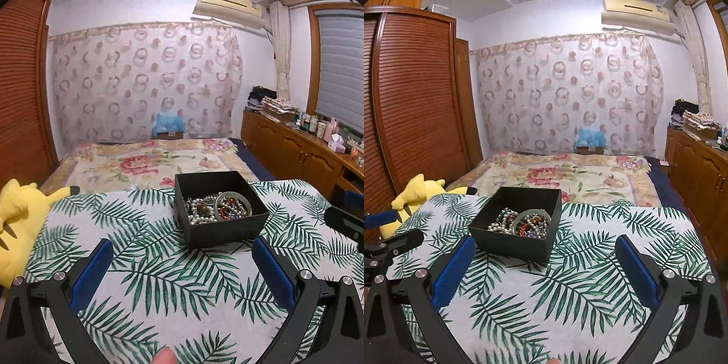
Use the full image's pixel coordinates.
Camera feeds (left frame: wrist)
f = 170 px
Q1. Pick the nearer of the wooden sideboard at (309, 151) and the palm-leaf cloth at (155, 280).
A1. the palm-leaf cloth

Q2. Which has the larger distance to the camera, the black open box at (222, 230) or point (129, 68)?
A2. point (129, 68)

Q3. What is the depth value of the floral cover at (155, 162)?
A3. 112.7 cm

